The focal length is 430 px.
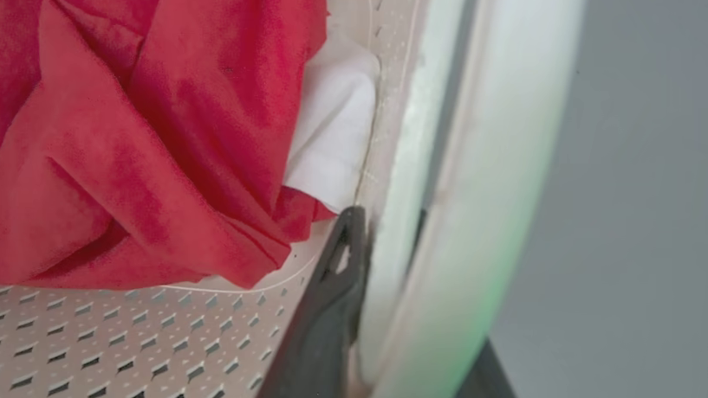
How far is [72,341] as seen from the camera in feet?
0.64

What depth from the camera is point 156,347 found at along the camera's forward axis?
0.661 feet

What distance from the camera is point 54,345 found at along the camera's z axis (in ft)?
0.63

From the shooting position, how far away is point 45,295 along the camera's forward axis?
0.21 meters

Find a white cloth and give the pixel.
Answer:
(336, 121)

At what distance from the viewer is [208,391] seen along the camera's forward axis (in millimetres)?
188

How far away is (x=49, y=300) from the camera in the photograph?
0.21 m

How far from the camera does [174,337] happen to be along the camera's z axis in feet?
0.68
